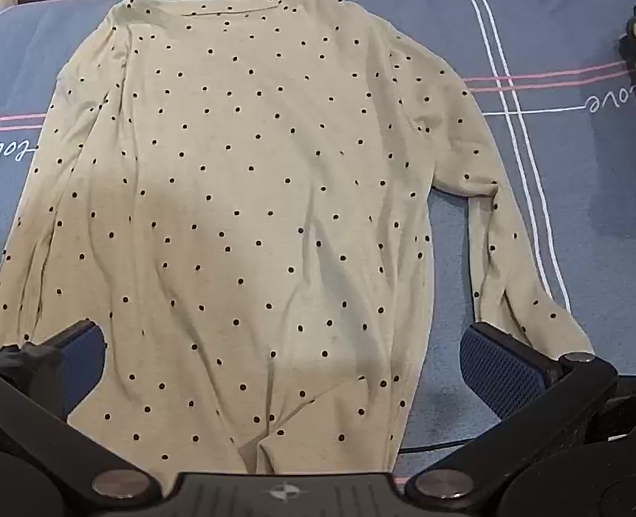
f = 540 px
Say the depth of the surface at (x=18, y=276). 0.382 metres from the camera.
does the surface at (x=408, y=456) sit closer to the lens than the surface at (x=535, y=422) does No.
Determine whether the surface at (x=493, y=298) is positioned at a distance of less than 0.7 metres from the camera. Yes.
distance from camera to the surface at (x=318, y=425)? It's roughly 0.340 metres from the lens.
